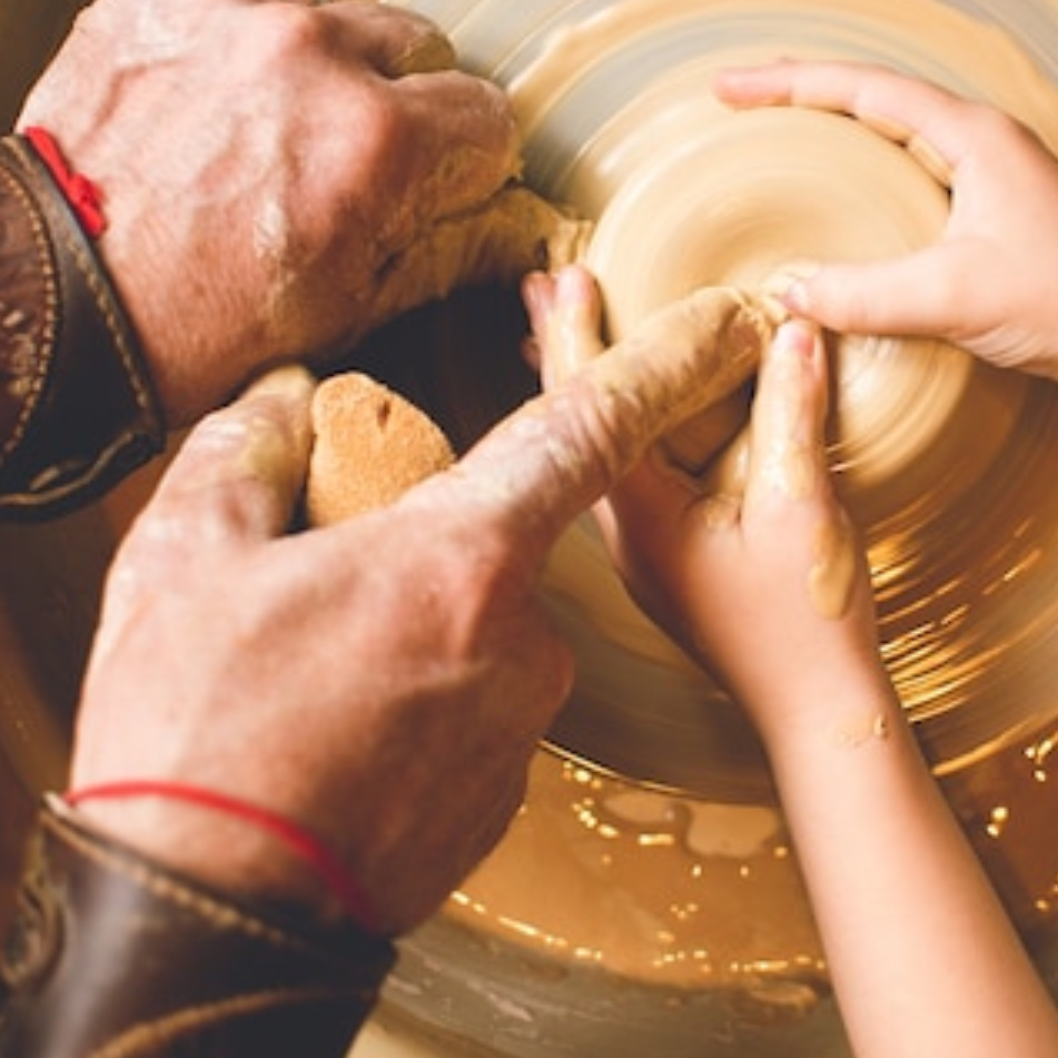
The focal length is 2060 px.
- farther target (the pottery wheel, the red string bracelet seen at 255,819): pottery wheel
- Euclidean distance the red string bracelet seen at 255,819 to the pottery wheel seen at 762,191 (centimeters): 20.5
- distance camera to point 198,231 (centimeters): 47.3
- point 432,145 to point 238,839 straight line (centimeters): 17.7
